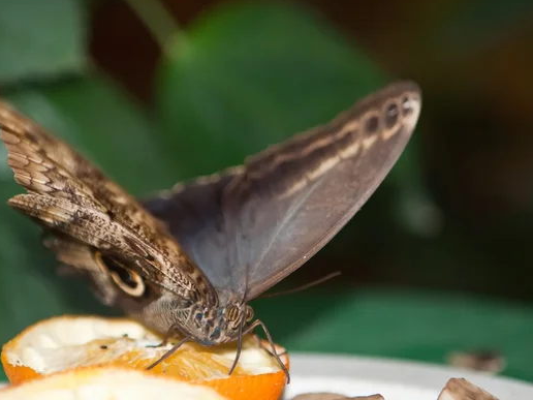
The green leaf at pixel x=255, y=81 and the spot at pixel x=96, y=229: distance?
about 0.148m
The spot at pixel x=363, y=123 and the spot at pixel x=61, y=85: distance?
about 0.140m
What's the range from the camera to the green leaf at pixel x=255, y=81?
about 0.434m
Along the viewing direction, how far away is the spot at pixel x=287, y=151?
about 0.343m
Can you see whether the spot at pixel x=363, y=123 or the spot at pixel x=61, y=85 is farther from the camera?
the spot at pixel x=61, y=85
What's the distance to the spot at pixel x=96, y=229 from the camera position?
about 0.299m
